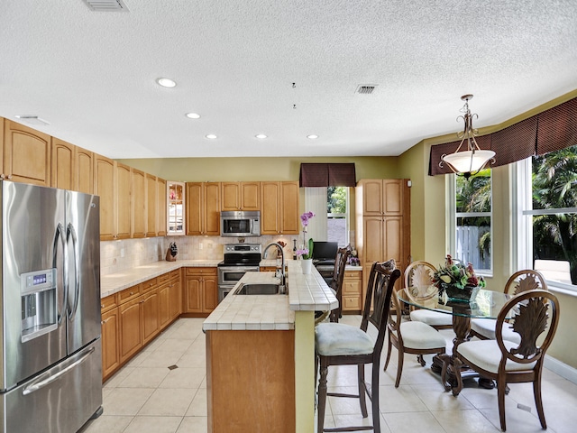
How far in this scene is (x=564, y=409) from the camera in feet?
8.04

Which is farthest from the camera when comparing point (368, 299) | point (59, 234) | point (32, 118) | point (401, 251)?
point (401, 251)

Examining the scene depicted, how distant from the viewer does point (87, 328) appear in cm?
231

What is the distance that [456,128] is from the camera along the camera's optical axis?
3.81 m

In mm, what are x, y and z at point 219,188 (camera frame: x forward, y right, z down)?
(5195, -1168, -481)

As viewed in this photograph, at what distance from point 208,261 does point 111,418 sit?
9.75 feet

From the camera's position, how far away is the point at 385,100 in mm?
2922

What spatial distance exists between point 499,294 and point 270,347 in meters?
2.53

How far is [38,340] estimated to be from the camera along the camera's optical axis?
1864 millimetres

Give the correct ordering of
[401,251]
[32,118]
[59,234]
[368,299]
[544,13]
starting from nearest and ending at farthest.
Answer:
[544,13]
[59,234]
[368,299]
[32,118]
[401,251]

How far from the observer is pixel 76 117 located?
11.0 ft

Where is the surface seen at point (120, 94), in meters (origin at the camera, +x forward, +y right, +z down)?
(2.75, -1.51, -1.10)

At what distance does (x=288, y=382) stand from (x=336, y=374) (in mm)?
1377

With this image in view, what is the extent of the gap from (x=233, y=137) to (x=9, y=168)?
2.48m

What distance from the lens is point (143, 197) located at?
427 centimetres

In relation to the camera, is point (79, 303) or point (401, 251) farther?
point (401, 251)

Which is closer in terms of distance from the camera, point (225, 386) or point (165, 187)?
point (225, 386)

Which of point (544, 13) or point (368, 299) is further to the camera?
point (368, 299)

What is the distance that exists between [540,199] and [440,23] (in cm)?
259

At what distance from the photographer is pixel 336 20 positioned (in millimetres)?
1772

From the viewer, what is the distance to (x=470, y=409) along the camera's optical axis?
245cm

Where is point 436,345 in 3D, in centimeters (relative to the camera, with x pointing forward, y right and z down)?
(269, 130, 112)

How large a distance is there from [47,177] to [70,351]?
1384 mm
